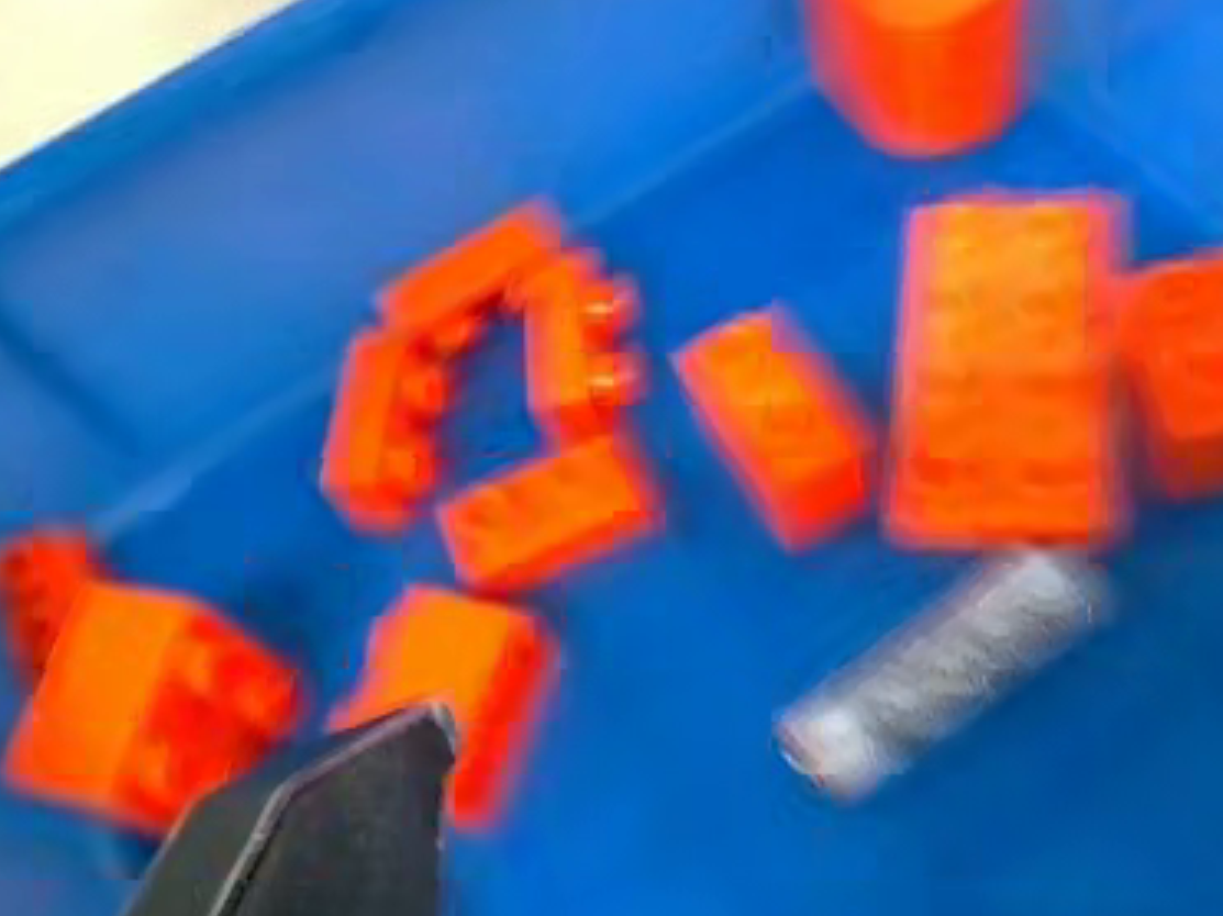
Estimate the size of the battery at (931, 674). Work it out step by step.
Real size ≈ 5.4 cm
Edges: (803, 770), (1086, 560)
Size in the image = sqrt((1086 - 803)^2 + (770 - 560)^2) = 352 px
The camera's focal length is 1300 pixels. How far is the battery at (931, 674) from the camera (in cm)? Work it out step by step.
Distance from the camera = focal length * real size / size in the image = 1300 * 5.4 / 352 = 19.9 cm
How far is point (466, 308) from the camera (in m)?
0.239
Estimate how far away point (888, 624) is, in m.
0.204
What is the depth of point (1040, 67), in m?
0.240
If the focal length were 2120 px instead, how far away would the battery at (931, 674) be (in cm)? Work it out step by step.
Distance from the camera = focal length * real size / size in the image = 2120 * 5.4 / 352 = 32.5 cm
